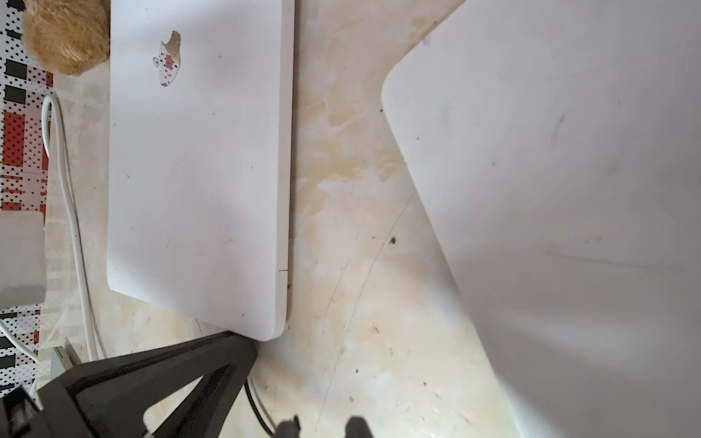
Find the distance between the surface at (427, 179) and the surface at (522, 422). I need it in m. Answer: 0.076 m
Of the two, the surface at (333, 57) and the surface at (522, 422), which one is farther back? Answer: The surface at (333, 57)
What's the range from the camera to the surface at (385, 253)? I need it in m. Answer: 0.148 m
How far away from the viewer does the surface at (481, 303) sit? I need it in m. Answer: 0.115 m
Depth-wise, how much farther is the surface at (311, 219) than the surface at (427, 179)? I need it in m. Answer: 0.045 m
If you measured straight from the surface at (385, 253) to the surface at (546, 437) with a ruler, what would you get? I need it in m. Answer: 0.076 m
